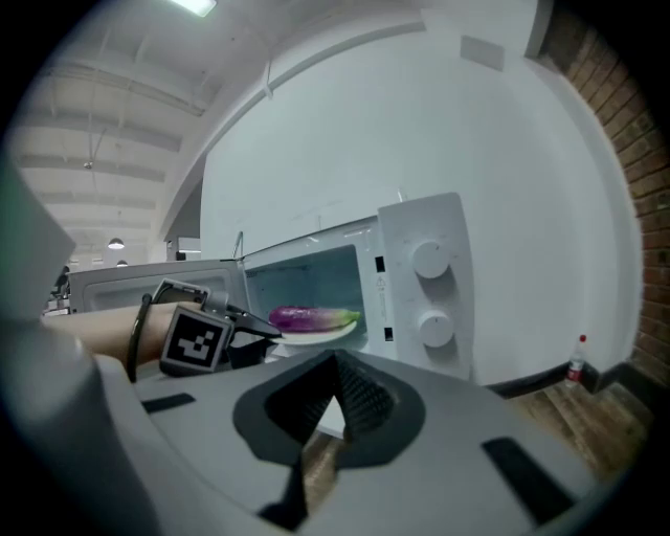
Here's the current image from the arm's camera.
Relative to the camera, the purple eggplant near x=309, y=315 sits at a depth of 0.281 m.
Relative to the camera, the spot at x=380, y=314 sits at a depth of 0.214 m.
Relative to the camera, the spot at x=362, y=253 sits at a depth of 0.219 m.
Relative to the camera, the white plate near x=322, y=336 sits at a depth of 0.261 m.
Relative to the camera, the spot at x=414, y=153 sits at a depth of 0.462 m.
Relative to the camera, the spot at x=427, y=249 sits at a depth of 0.145 m.
